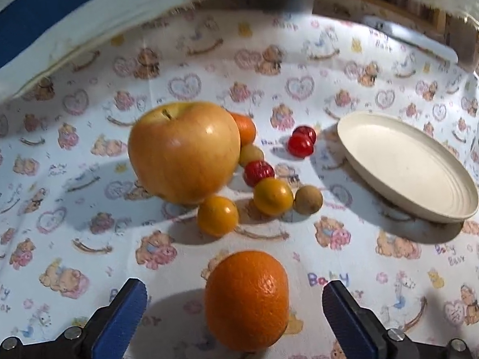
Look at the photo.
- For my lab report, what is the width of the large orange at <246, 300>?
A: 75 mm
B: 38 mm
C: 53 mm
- B: 38 mm
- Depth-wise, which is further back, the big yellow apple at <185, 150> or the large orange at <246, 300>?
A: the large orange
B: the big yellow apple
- B: the big yellow apple
